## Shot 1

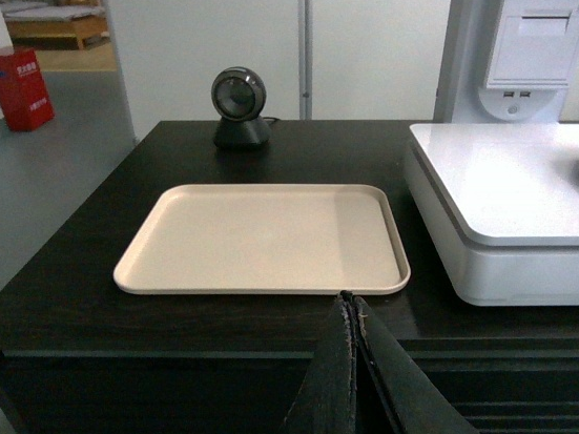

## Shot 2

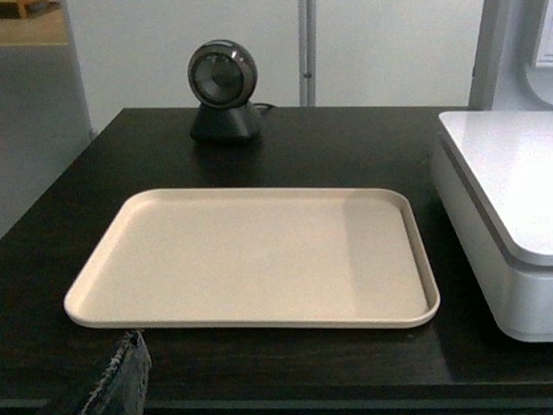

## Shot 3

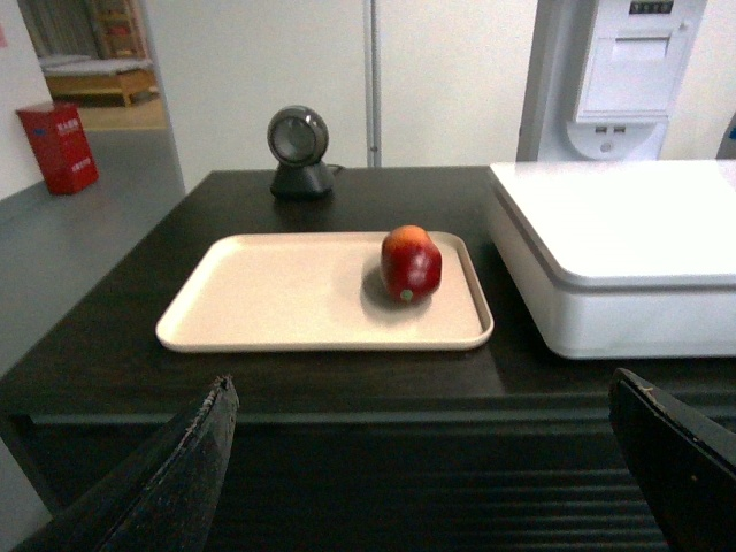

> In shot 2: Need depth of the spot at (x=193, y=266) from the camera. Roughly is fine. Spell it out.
four hundred ninety-one millimetres
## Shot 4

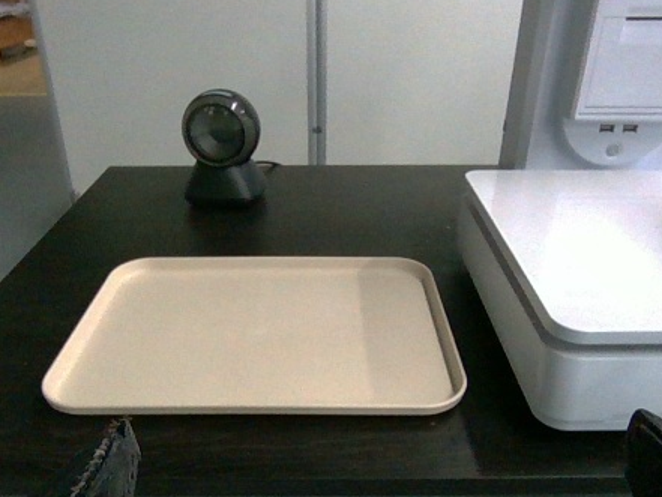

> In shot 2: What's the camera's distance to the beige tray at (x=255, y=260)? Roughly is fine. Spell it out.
four hundred ninety-four millimetres
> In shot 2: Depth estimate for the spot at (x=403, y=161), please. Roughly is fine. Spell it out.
six hundred sixty-seven millimetres
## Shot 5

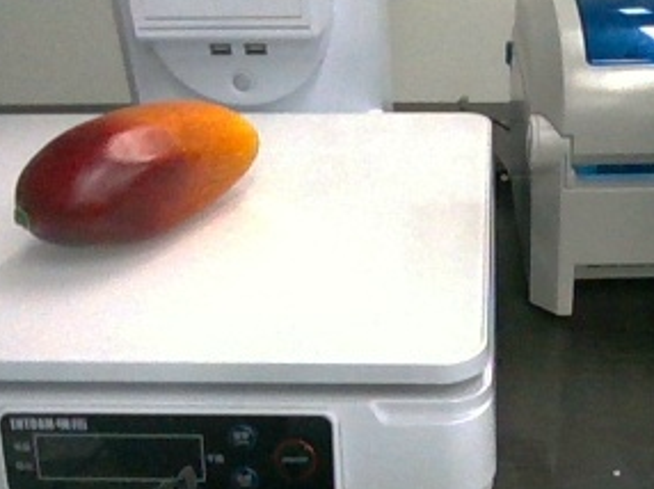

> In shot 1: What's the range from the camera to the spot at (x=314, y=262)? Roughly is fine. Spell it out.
four hundred fifty-six millimetres
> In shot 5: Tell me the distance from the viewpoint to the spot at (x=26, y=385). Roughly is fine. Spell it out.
three hundred seventy-six millimetres
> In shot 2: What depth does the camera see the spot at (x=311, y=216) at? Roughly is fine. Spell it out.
five hundred fifty-five millimetres
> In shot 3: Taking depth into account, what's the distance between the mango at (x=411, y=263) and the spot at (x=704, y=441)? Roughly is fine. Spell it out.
three hundred fifty-six millimetres
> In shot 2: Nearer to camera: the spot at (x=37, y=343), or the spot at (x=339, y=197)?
the spot at (x=37, y=343)
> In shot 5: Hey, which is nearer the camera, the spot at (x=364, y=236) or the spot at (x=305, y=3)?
the spot at (x=364, y=236)
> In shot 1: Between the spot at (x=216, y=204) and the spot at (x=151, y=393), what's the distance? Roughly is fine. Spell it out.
two hundred fifty-four millimetres
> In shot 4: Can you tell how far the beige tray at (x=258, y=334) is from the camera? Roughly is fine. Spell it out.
four hundred ninety-two millimetres
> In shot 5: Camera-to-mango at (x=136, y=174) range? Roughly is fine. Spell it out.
four hundred twenty-four millimetres
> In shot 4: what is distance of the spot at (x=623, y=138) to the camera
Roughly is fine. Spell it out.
six hundred forty-two millimetres
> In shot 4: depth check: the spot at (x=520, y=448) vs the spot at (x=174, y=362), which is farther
the spot at (x=174, y=362)
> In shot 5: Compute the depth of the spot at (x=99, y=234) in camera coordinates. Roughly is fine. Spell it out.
four hundred twenty-five millimetres
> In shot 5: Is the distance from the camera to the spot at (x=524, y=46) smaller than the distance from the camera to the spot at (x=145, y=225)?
no
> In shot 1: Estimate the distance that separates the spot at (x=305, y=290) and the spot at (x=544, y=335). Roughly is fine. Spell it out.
two hundred seventeen millimetres
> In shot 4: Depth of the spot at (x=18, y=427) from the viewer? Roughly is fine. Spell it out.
three hundred ninety-six millimetres
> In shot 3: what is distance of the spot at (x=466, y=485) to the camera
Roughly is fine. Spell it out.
three hundred eighty-five millimetres
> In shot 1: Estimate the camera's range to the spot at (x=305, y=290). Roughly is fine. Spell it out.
four hundred eight millimetres
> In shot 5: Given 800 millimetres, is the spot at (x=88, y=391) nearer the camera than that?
yes
